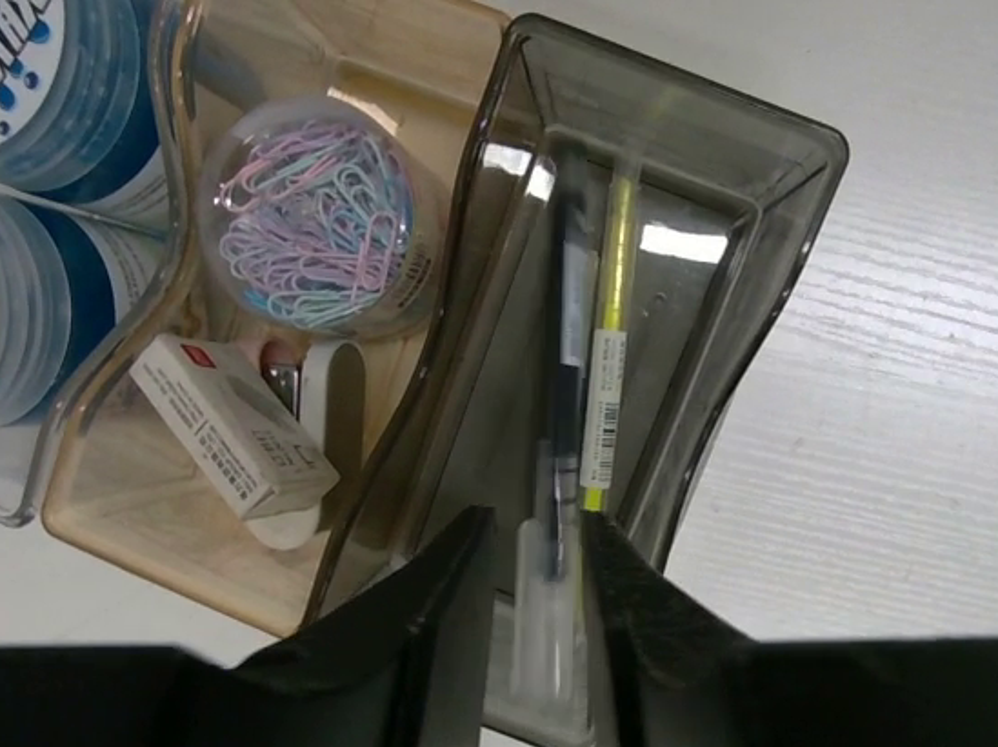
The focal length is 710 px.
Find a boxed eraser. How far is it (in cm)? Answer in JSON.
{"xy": [240, 435], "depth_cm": 18.4}
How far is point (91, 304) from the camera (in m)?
0.191
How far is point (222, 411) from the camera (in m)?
0.186
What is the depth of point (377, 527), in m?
0.206
